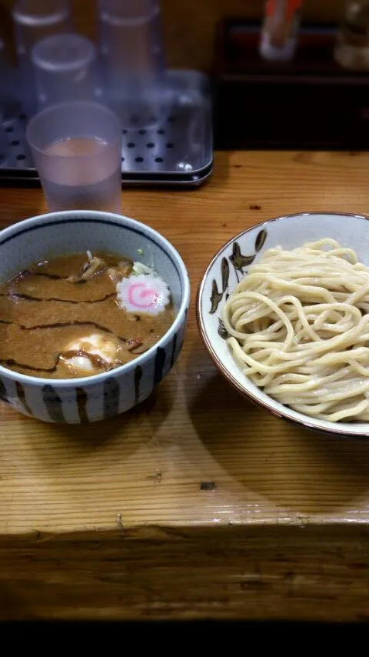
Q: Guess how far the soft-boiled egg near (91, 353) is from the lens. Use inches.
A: approx. 27.8 inches
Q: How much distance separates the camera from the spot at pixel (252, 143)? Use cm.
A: approx. 101.9 centimetres
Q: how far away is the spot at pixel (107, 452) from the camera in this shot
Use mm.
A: approx. 725 millimetres
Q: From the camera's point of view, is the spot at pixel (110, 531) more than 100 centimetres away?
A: nope
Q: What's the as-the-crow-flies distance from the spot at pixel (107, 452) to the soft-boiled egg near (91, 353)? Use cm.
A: approx. 8.5 centimetres
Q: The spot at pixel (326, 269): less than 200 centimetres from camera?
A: yep
